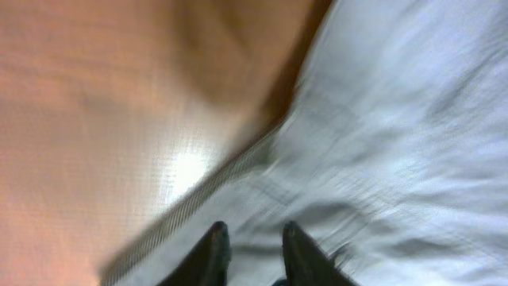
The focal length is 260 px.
**Question:** Give me the side offset to the grey cloth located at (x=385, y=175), measured from the fingertips. Give it in inches. Roughly is fine.
**Answer:** 4 inches to the right.

**Question:** How far back from the lens is the grey cloth in inches? Roughly is fine.
**Answer:** Roughly 8 inches.

